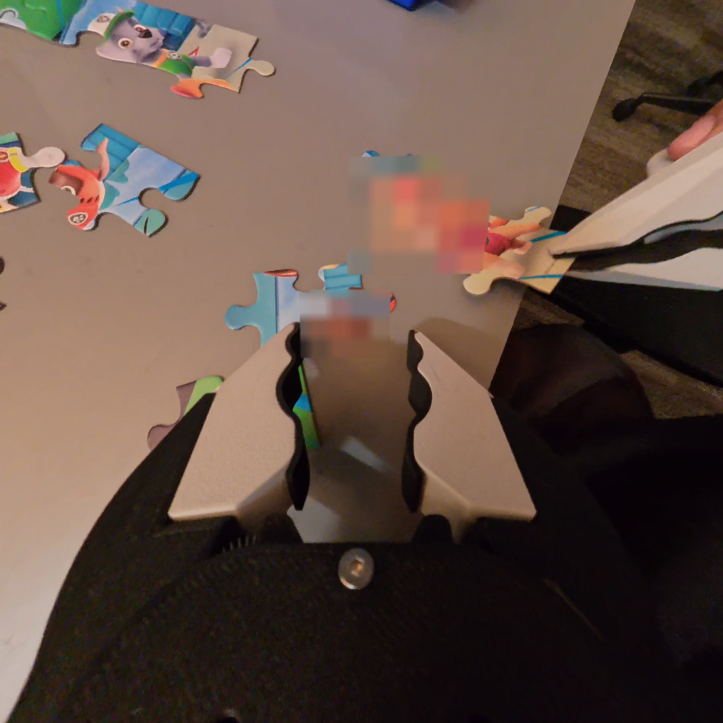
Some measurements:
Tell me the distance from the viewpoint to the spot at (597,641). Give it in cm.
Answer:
about 4 cm
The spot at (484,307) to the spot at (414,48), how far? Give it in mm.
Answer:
about 183 mm
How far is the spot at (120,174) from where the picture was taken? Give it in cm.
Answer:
about 16 cm
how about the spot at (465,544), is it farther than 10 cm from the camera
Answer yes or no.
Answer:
no
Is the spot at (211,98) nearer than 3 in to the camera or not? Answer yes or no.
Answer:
no
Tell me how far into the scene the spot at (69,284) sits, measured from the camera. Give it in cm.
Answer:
about 15 cm
